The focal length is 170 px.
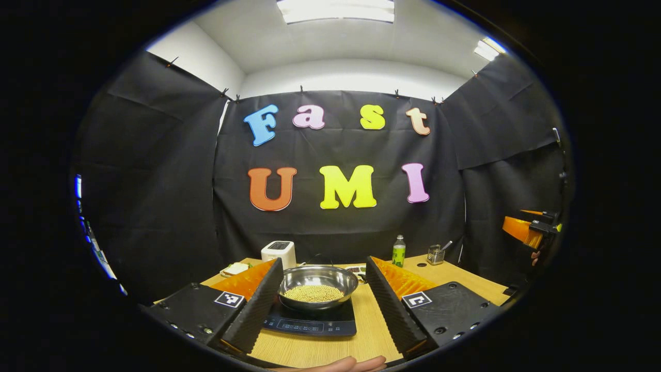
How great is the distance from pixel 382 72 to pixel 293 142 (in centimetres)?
150.5

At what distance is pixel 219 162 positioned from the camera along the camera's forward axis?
100.2 centimetres

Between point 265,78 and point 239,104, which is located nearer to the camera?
point 239,104

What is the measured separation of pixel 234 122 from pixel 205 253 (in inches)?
44.26

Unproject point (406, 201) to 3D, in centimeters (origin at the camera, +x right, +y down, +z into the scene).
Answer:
(49.5, 9.1, 96.2)

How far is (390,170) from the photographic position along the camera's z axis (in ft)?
3.24

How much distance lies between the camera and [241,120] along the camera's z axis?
1.08 metres

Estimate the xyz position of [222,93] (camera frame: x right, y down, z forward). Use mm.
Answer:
(-954, -977, 1018)

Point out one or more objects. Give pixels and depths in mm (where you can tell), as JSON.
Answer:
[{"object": "pot", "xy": [317, 284], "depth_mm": 522}, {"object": "wooden table", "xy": [372, 330]}, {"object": "induction cooktop", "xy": [309, 322]}]

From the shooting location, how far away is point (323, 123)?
1.07 metres

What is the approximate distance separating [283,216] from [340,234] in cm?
36.7

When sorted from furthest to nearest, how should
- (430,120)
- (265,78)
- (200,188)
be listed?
(265,78) > (430,120) > (200,188)

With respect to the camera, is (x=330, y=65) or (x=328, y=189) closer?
(x=328, y=189)

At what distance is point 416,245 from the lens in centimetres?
91.2

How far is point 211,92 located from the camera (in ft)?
2.97

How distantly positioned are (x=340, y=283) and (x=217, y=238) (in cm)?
88.1

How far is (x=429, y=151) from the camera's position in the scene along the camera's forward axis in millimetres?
978

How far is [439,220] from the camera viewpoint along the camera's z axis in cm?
93.4
